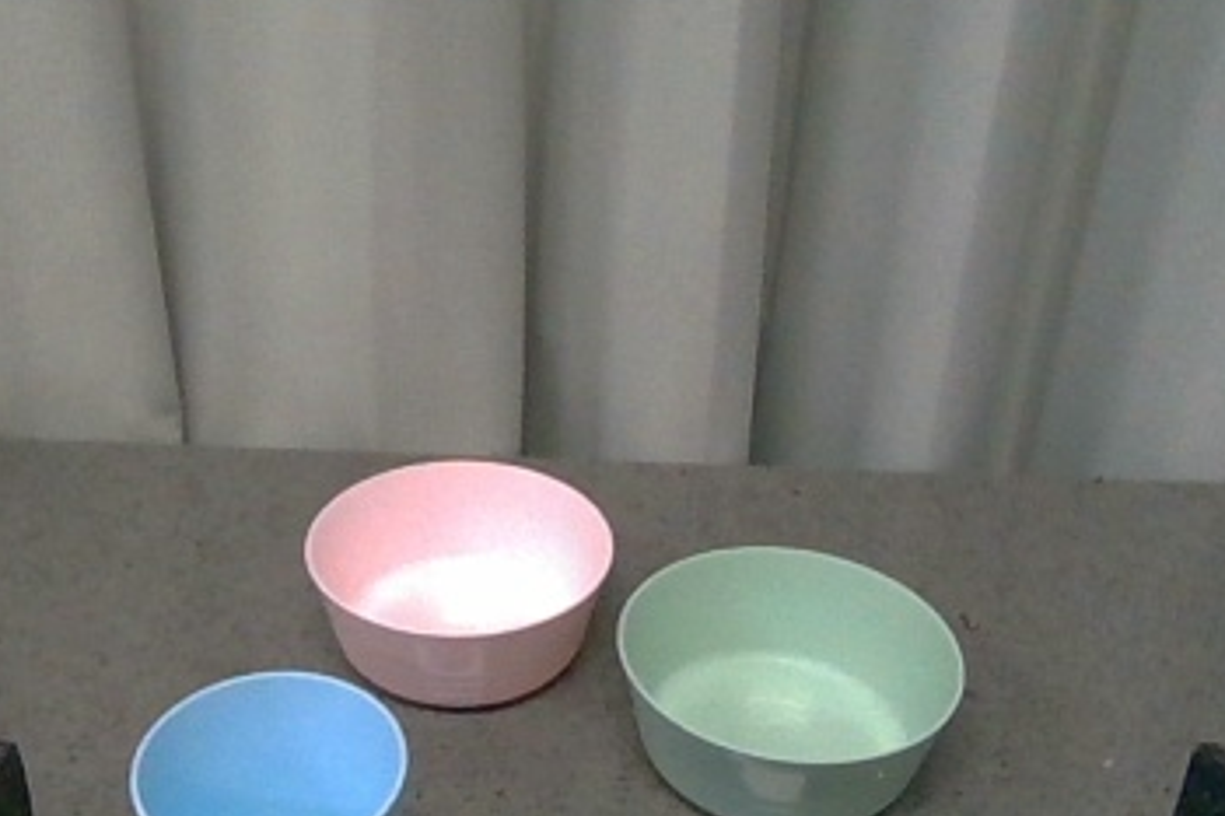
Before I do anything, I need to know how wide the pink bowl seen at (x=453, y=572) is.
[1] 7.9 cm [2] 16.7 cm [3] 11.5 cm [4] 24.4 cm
3
